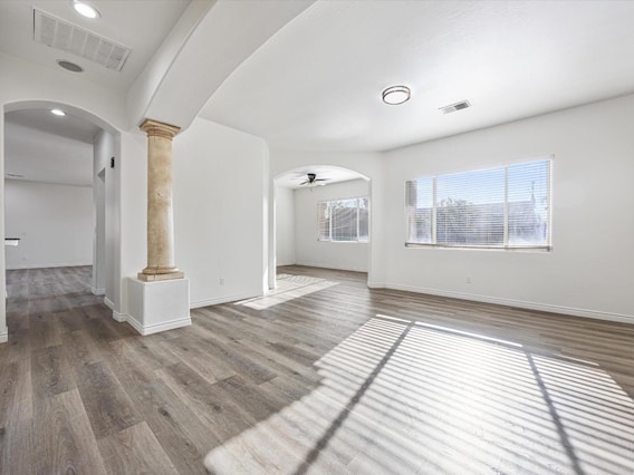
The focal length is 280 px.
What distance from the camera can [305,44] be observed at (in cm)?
254

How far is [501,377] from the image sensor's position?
2157 millimetres

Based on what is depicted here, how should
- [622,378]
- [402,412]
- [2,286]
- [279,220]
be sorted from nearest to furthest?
[402,412] → [622,378] → [2,286] → [279,220]

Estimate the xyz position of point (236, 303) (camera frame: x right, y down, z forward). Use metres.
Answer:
(-1.27, 1.06, 4.55)

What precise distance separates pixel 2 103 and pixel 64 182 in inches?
315

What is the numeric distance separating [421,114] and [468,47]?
1462mm

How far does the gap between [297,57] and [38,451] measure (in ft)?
10.9

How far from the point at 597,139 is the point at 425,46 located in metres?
2.95

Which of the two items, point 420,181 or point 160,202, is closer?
point 160,202

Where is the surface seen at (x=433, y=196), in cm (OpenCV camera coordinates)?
(224, -77, 525)

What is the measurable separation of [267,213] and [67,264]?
8.60 metres

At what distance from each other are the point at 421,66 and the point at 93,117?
386 cm

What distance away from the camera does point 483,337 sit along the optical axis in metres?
3.00

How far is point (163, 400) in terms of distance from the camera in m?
1.96

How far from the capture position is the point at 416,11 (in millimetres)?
2147

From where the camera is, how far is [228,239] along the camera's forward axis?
463cm

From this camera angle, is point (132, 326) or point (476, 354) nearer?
point (476, 354)

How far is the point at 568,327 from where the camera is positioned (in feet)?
10.7

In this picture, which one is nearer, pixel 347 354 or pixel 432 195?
pixel 347 354

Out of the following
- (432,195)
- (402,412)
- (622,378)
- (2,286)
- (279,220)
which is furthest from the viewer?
(279,220)

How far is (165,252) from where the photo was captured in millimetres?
3529

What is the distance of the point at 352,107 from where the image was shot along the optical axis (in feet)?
12.4

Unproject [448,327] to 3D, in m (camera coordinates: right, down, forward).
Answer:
(1.60, 1.09, 3.33)
